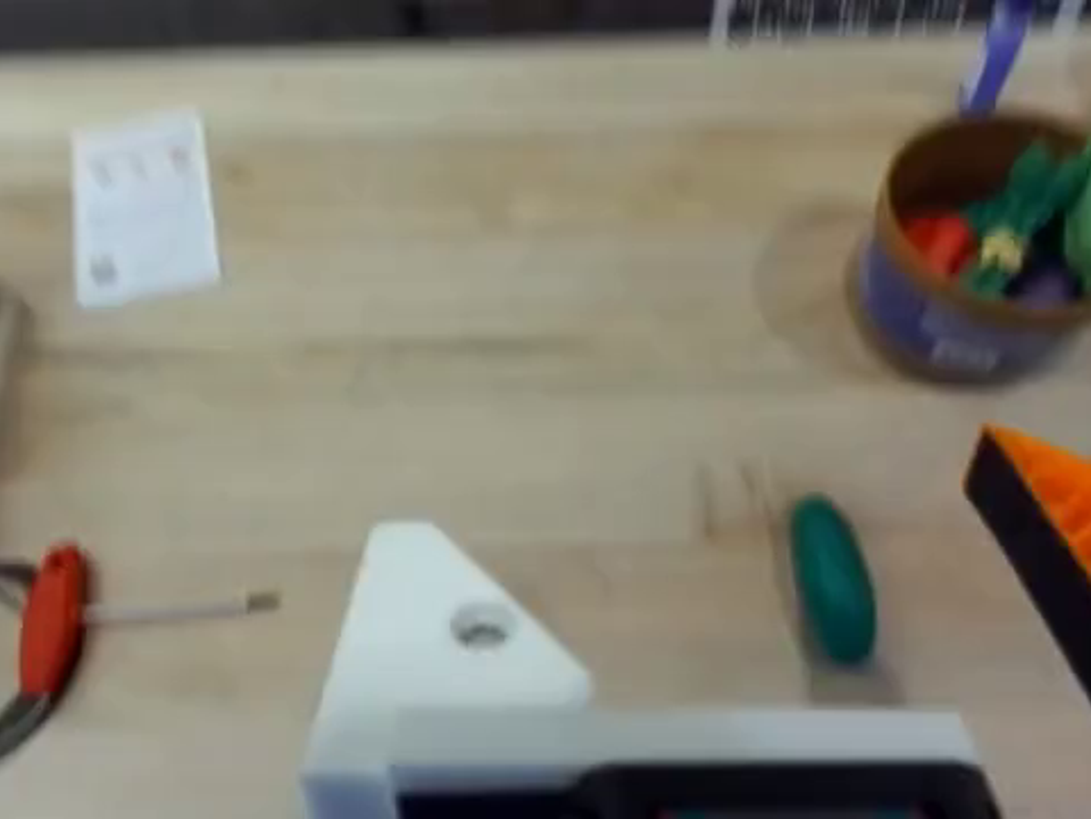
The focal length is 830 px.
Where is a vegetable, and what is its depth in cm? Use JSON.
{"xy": [830, 578], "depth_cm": 40.4}
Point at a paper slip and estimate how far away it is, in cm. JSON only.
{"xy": [148, 205], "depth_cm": 58.0}
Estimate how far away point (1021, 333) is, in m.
0.404
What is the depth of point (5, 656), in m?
0.432
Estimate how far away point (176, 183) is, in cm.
58.8
